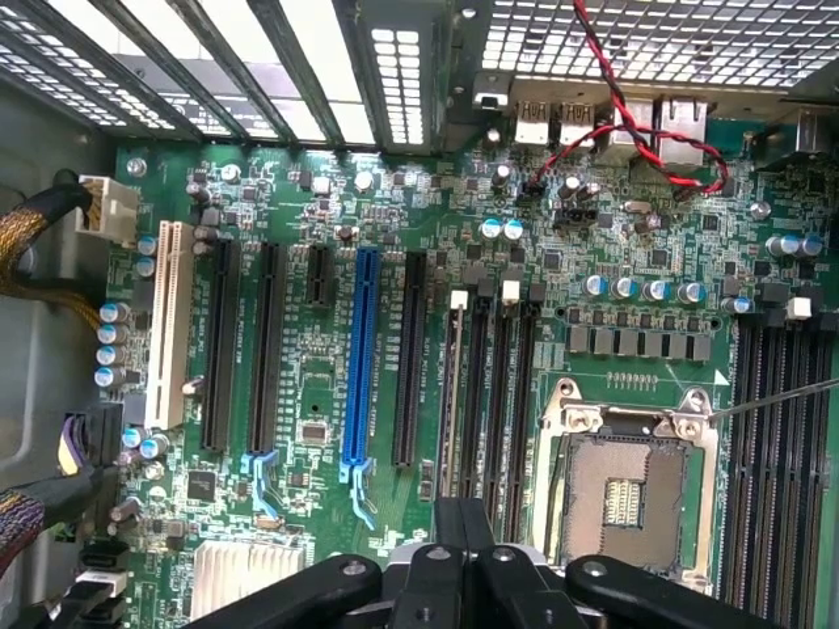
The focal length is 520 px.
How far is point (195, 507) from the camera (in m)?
0.225
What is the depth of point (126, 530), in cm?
22.5
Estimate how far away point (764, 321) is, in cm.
20.3
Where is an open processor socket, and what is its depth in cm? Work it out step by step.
Pixel: (623, 492)
Opposite edges: (535, 478), (714, 490)
Apparent size = √((714 - 535)² + (490 - 478)²) = 179 px
Actual size ≈ 7.7 cm
Distance from the camera = focal length × actual size / apparent size = 520 × 7.7 / 179 = 22.4 cm
